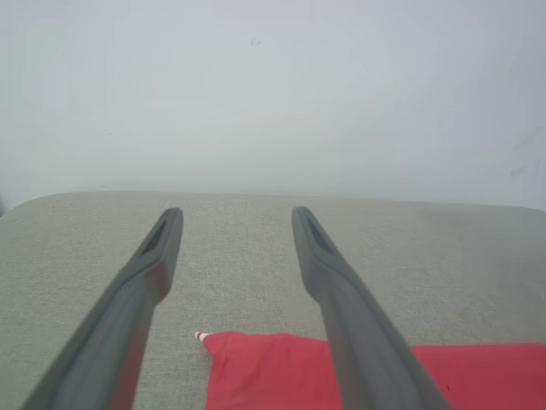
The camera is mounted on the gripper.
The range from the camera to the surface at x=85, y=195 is 462 millimetres.
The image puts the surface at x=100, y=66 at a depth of 529 millimetres.
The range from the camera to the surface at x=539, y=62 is 644 millimetres.
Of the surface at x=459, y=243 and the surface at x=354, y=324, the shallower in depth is the surface at x=354, y=324.
